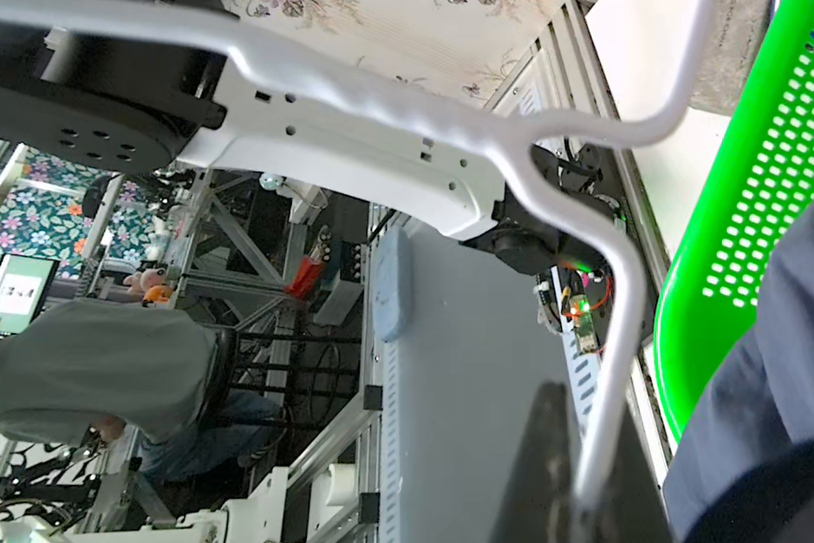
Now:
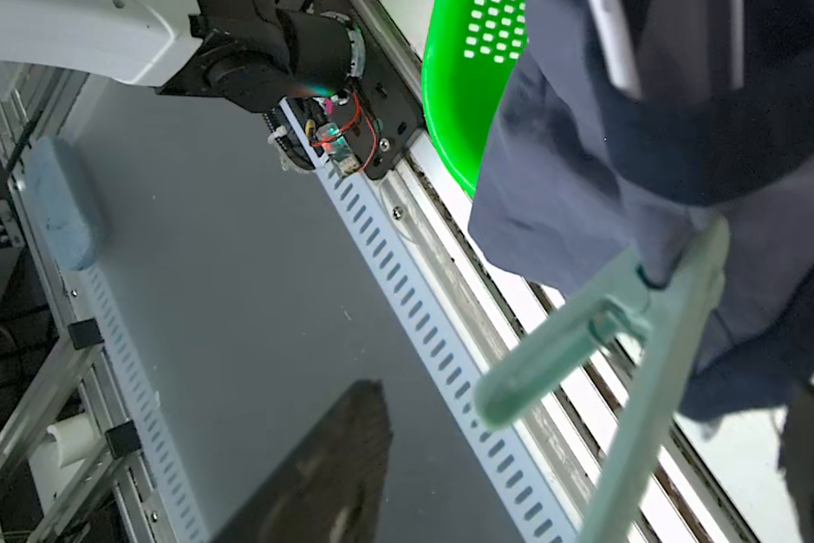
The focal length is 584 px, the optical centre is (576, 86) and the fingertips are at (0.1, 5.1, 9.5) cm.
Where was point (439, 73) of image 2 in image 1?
[675, 308]
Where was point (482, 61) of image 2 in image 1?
[719, 301]
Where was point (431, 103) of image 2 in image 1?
[662, 332]
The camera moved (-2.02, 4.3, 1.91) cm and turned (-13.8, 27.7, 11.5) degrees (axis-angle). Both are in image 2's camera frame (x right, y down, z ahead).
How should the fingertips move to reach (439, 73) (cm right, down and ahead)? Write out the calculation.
Match in image 1: (675, 308)
Lens distortion: small, but non-square pixels can throw off triangulation
Depth ≈ 32.5 cm
Right of the camera = (x - centre x) × depth / focal length = (439 - 576) × 32.5 / 584 = -7.6 cm
Down from the camera = (y - centre y) × depth / focal length = (73 - 86) × 32.5 / 584 = -0.7 cm
From the fingertips = (right, down, depth) - fingertips = (-7.6, -0.7, 32.5) - (0.1, 5.1, 9.5) = (-7.7, -5.8, 23.0) cm
If I closed now, would that point be between the fingertips? no
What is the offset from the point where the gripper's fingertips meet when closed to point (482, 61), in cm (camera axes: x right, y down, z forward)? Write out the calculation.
Match in image 1: (719, 301)
Lens distortion: small, but non-square pixels can throw off triangulation
Depth ≈ 34.4 cm
Right of the camera = (x - centre x) × depth / focal length = (482 - 576) × 34.4 / 584 = -5.5 cm
Down from the camera = (y - centre y) × depth / focal length = (61 - 86) × 34.4 / 584 = -1.5 cm
From the fingertips = (right, down, depth) - fingertips = (-5.5, -1.5, 34.4) - (0.1, 5.1, 9.5) = (-5.6, -6.6, 24.9) cm
If I closed now, would that point be between the fingertips? no
